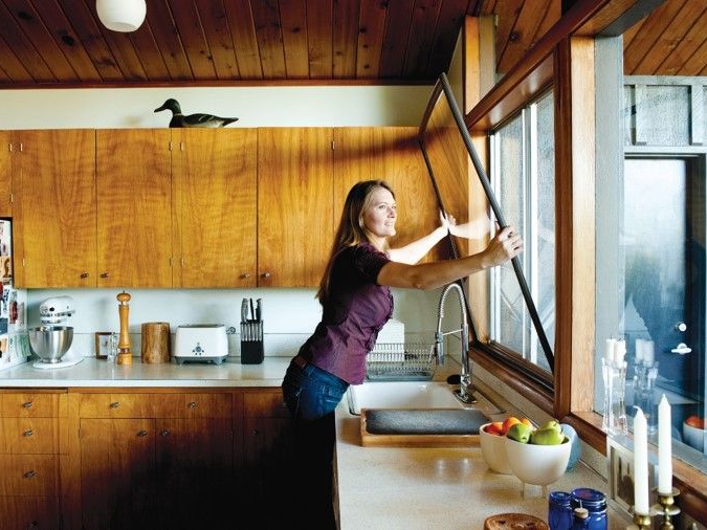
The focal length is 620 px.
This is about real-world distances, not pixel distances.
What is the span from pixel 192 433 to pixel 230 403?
9.3 inches

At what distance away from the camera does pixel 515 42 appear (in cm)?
305

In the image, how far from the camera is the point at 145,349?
3408mm

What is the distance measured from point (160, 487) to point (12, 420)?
31.4 inches

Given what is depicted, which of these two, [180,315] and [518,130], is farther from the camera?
[180,315]

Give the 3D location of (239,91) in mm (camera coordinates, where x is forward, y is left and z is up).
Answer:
(3593, 666, 1011)

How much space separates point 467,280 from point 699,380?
55.0 inches

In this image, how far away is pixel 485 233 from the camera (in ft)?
8.12

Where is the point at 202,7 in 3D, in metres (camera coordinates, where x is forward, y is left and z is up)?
(3.03, 0.74, 1.27)

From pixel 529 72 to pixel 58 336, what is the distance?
263 cm

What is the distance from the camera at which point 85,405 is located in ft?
9.75

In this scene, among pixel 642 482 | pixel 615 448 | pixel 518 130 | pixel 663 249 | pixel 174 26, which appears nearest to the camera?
pixel 642 482

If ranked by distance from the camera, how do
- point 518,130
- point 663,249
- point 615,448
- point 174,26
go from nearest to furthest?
point 615,448
point 663,249
point 518,130
point 174,26

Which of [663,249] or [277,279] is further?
[277,279]

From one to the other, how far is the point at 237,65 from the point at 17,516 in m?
2.60

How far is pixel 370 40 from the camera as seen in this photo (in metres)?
3.26

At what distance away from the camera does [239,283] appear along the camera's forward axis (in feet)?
10.7

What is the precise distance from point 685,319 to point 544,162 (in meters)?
0.83

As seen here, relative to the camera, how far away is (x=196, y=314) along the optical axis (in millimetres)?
3610

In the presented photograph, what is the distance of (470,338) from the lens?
10.3ft

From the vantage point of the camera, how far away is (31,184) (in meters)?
3.25

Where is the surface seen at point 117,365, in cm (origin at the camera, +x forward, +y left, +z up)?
(333, 128, -54)

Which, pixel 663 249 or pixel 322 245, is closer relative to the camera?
pixel 663 249
